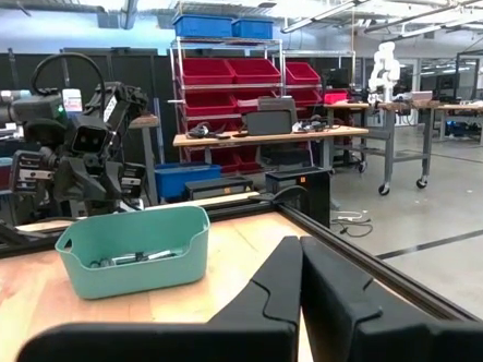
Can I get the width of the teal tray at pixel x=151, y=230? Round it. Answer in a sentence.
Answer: The estimated width of the teal tray at pixel x=151, y=230 is 0.18 metres.
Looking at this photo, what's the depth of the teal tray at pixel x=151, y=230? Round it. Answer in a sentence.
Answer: The distance from the camera to the teal tray at pixel x=151, y=230 is 0.58 metres.
